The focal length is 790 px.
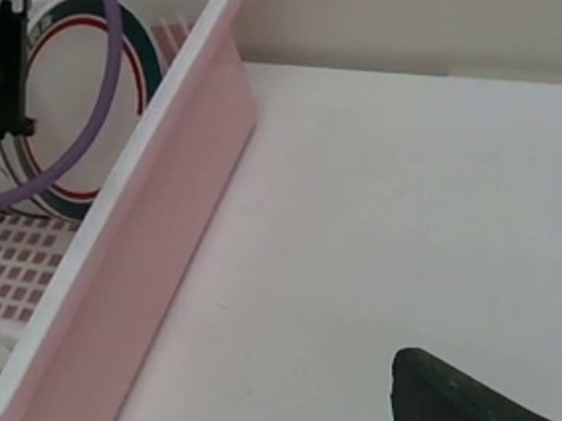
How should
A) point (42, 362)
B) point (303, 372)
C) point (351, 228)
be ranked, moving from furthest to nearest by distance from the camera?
point (351, 228)
point (303, 372)
point (42, 362)

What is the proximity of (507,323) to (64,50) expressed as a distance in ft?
1.39

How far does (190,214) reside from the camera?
641 millimetres

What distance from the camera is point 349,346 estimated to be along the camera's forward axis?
0.57 meters

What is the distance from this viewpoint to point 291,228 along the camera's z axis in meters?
0.65

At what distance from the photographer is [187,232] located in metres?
0.64

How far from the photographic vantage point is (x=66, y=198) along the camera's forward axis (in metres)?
0.64

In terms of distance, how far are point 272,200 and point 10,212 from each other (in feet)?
0.85

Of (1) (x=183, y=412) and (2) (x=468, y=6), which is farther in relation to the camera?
(2) (x=468, y=6)

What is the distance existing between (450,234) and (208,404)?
0.725 ft

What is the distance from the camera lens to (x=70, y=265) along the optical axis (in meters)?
0.49

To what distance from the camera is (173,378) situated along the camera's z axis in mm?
595

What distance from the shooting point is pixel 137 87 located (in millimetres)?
667

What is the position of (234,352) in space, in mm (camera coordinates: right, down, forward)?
(-36, 109, 593)

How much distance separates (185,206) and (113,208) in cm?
11.7

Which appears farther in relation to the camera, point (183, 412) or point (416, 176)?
point (416, 176)

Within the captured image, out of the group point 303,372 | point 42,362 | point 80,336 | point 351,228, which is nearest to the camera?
point 42,362

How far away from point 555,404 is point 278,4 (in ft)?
1.42

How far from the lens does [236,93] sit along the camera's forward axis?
0.69 metres

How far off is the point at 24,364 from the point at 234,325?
196 millimetres

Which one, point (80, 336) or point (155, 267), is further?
point (155, 267)

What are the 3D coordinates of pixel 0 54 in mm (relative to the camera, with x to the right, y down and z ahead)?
(-159, -89, 437)

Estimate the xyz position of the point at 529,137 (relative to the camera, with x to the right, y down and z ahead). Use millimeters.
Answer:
(191, -56, 640)
